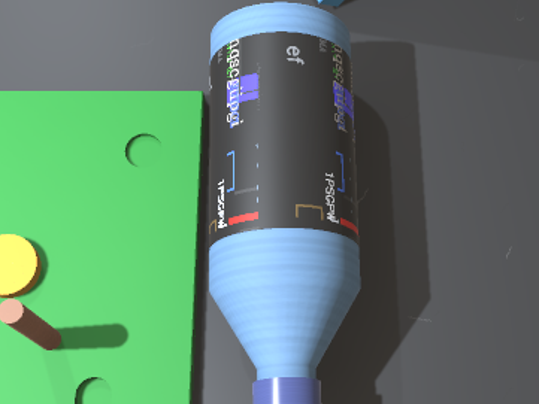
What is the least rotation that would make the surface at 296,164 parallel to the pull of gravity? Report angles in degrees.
78°.
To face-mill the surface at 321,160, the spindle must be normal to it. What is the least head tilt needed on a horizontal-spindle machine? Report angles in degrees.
57°.
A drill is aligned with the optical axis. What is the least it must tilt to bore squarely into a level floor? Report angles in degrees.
21°.
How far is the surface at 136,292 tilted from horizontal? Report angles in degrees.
0°.
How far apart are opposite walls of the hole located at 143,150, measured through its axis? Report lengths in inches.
0.7 inches.
